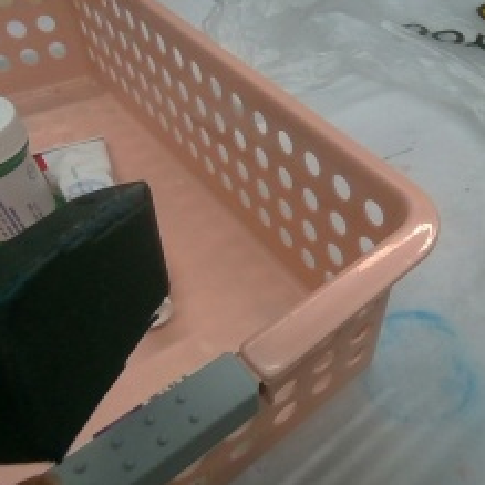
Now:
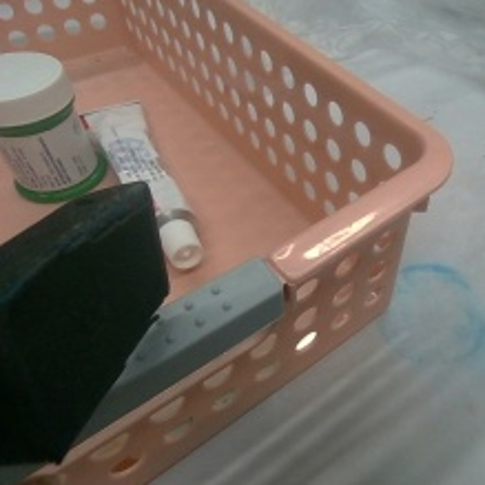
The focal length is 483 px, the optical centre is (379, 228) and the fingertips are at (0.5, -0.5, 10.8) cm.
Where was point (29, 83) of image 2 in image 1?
out of view
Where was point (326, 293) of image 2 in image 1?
[306, 366]
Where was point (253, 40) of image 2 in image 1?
[222, 82]
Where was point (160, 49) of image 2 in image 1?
[124, 81]
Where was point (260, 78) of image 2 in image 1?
[231, 121]
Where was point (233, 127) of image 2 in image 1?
[204, 166]
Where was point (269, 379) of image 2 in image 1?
[244, 455]
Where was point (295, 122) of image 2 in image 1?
[269, 169]
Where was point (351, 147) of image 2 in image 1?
[329, 199]
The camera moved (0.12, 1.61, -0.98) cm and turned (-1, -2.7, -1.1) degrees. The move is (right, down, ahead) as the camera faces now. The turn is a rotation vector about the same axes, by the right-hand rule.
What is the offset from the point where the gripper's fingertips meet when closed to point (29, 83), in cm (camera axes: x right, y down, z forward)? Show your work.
In image 1: out of view, so can't triangulate
Depth: about 19.2 cm
Right of the camera: about -14.1 cm
Down from the camera: about -5.9 cm
Offset = (right, down, depth) - fingertips = (-14.1, -5.9, 19.2) - (0.5, -0.5, 10.8) = (-14.6, -5.4, 8.4) cm
Would closing now pinch that exact spot? no
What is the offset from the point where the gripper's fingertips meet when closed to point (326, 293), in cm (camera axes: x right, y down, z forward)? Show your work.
In image 1: (306, 366)
Lens distortion: small
With the camera's turn undone = (306, 366) rotated by (1, 2.7, 1.1) degrees = (327, 355)
Disparity in y = 355 - 293 = 62 px
Pixels from centre = 355 - 228 = 127 px
Depth = (focal length * move down - pixels from centre * move ahead) / disparity = (483 * 1.61 - 127 * (-0.98)) / 62 = (777.63 - (-124.46)) / 62 = 902.09 / 62 = 14.5 cm
Right of the camera = (x - centre x) * depth / focal length = (326 - 379) * 14.5 / 483 = -1.6 cm
Down from the camera = (y - centre y) * depth / focal length = (293 - 228) * 14.5 / 483 = 2.0 cm
Offset = (right, down, depth) - fingertips = (-1.6, 2.0, 14.5) - (0.5, -0.5, 10.8) = (-2.1, 2.5, 3.7) cm
Would closing now pinch that exact spot? no
